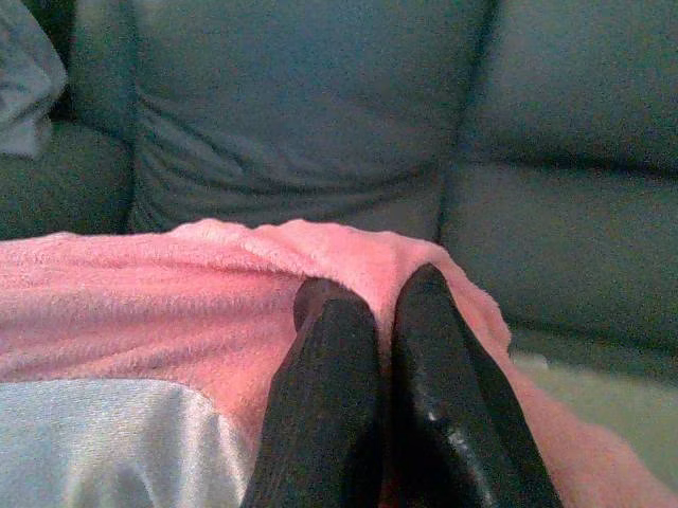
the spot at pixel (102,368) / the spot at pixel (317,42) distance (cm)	53.2
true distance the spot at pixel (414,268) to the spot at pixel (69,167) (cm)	67.9
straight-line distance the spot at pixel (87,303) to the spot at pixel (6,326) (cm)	2.0
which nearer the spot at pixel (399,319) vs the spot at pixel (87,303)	spot at pixel (399,319)
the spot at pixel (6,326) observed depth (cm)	10.6
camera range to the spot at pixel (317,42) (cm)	54.4
